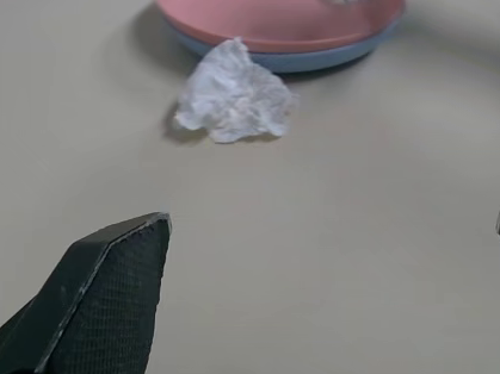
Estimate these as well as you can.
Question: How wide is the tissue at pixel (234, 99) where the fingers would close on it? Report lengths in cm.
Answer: 6.3 centimetres

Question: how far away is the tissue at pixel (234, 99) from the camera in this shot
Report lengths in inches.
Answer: 11.2 inches

